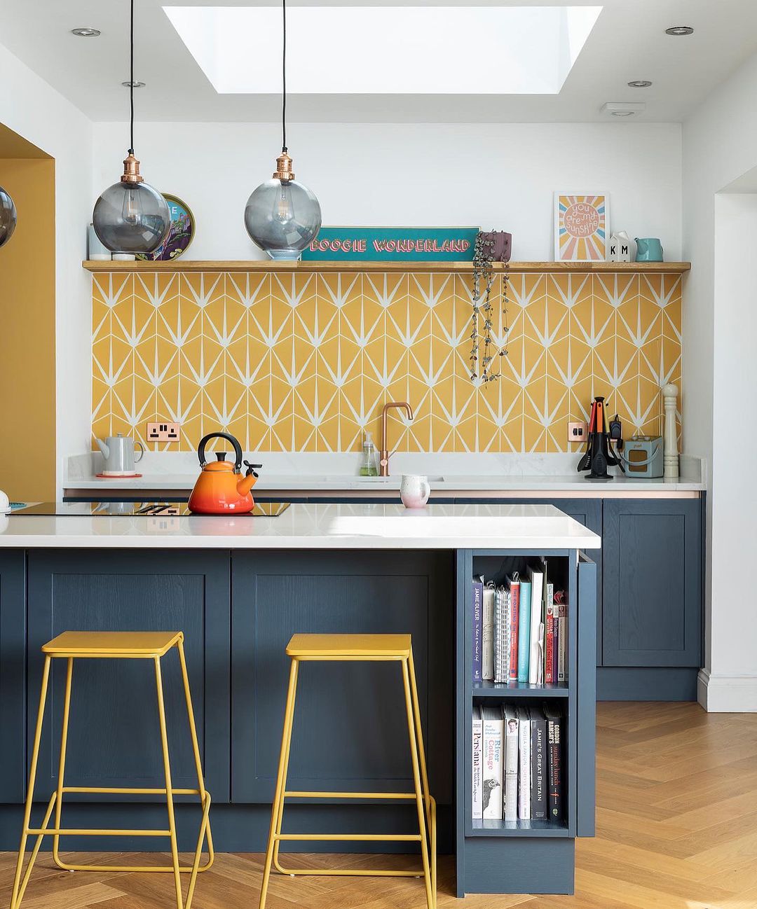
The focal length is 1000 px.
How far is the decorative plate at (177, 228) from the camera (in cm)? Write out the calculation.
Edges: (176, 196), (149, 261)
Actual span ≈ 34.6 cm
Apparent span = √((176 - 149)² + (261 - 196)²) = 70 px
Depth = focal length · actual span / apparent span = 1000 · 34.6 / 70 = 494.3 cm
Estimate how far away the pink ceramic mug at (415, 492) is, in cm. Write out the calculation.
Edges: (415, 475), (415, 509)
Actual span ≈ 11.5 cm
Apparent span = 509 - 475 = 34 px
Depth = focal length · actual span / apparent span = 1000 · 11.5 / 34 = 338.2 cm
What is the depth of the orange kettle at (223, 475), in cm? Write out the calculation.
Edges: (223, 432), (223, 516)
Actual span ≈ 26.3 cm
Apparent span = 516 - 432 = 84 px
Depth = focal length · actual span / apparent span = 1000 · 26.3 / 84 = 313.1 cm
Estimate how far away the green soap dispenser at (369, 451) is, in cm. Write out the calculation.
Edges: (369, 433), (369, 476)
Actual span ≈ 21.7 cm
Apparent span = 476 - 433 = 43 px
Depth = focal length · actual span / apparent span = 1000 · 21.7 / 43 = 504.7 cm
